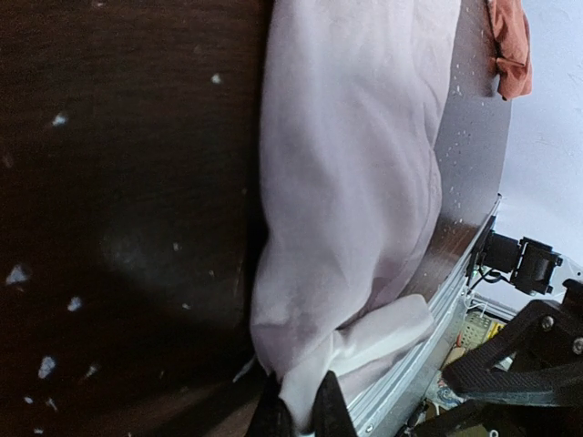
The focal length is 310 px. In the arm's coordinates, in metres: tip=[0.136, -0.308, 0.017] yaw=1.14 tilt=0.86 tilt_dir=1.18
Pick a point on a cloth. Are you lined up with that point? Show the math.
Cloth: at (511, 29)
Spot straight below the gripper: (279, 368)
Offset right in the image ≈ 0.308 m
Offset up in the image ≈ 0.182 m
Image right, in the arm's axes = (cos(yaw), sin(yaw)) = (cos(1.14), sin(1.14)) = (0.418, 0.909)
Image up, in the arm's axes = (-sin(yaw), cos(yaw)) = (-0.909, 0.418)
Move = offset right × image right + offset up × image up = 0.308 × (0.418, 0.909) + 0.182 × (-0.909, 0.418) = (-0.037, 0.356) m
New position = tip + move = (0.136, -0.308) + (-0.037, 0.356) = (0.099, 0.048) m
Length of the move = √((-0.037)² + 0.356²) = 0.358 m
Lined up (within 0.02 m)? 0.358 ≥ 0.02, so no
